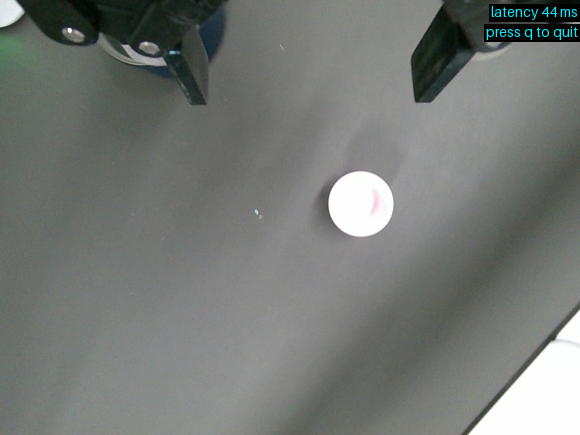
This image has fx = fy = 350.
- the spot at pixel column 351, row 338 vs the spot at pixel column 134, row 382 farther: spot at pixel column 134, row 382
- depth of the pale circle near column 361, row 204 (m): 0.486
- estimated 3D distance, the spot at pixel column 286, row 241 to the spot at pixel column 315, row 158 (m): 0.131
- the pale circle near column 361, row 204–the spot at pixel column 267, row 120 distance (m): 0.184
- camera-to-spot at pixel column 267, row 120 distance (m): 0.517
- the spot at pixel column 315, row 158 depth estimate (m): 0.510
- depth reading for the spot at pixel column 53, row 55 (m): 0.569
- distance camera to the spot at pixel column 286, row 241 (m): 0.531
